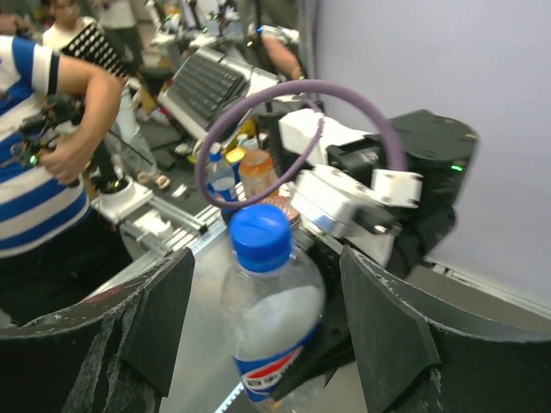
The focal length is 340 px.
(1) how much farther is point x=18, y=158 compared to point x=315, y=189
Use m. Number only.
Solution: 0.59
(2) Range to point x=179, y=150 in m? Number only.
Solution: 2.78
(3) Which of point x=159, y=127 and point x=38, y=188 is at the greater distance from the camera?
Solution: point x=159, y=127
